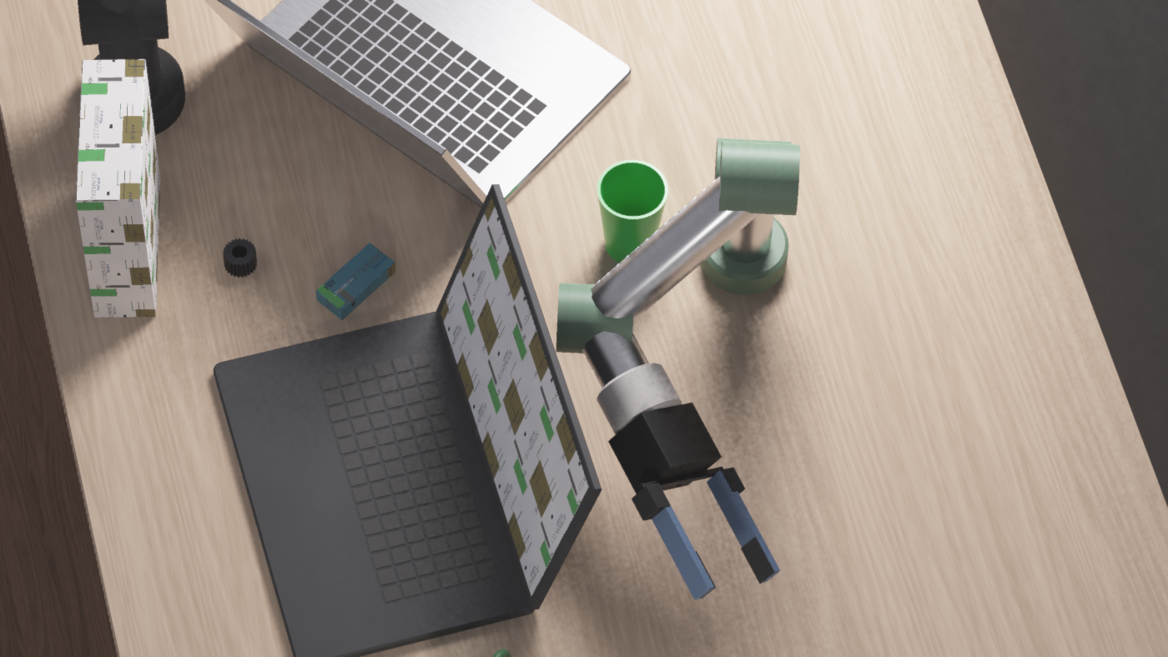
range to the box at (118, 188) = 3.88 meters
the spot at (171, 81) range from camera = 4.17 meters
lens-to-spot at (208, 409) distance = 4.00 meters
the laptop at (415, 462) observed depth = 3.96 meters
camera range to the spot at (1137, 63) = 3.76 meters
